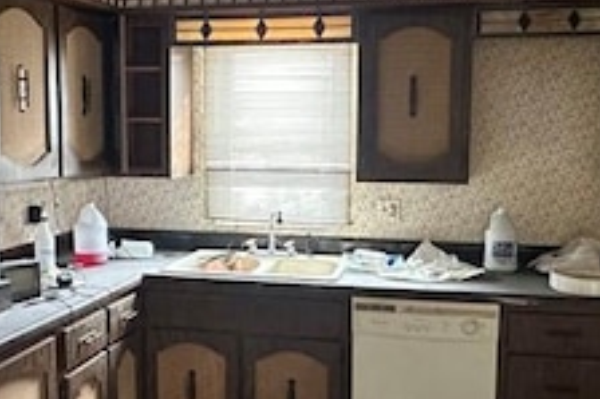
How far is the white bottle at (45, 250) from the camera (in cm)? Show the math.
Edge pixels: (40, 209), (54, 287)
Physical size ≈ 30.3 cm
Size in the image = sqrt((54 - 40)^2 + (287 - 209)^2) = 79 px
Focal length ≈ 680 px
Depth = focal length * physical size / size in the image = 680 * 30.3 / 79 = 260.8 cm
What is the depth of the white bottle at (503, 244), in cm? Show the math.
Edge pixels: (500, 208), (500, 273)
Physical size ≈ 28.5 cm
Size in the image = 273 - 208 = 65 px
Depth = focal length * physical size / size in the image = 680 * 28.5 / 65 = 298.2 cm
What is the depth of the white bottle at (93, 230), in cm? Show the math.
Edge pixels: (90, 202), (90, 266)
Physical size ≈ 29.4 cm
Size in the image = 266 - 202 = 64 px
Depth = focal length * physical size / size in the image = 680 * 29.4 / 64 = 312.4 cm
